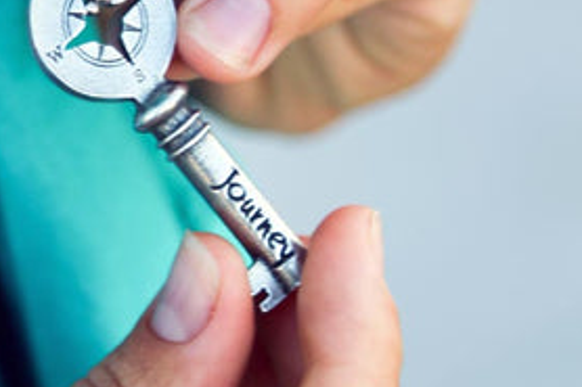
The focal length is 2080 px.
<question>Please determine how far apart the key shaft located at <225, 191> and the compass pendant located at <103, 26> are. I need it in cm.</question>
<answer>It comes to 2.8 centimeters.</answer>
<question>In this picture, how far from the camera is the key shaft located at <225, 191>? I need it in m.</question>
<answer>Depth: 0.228 meters.</answer>
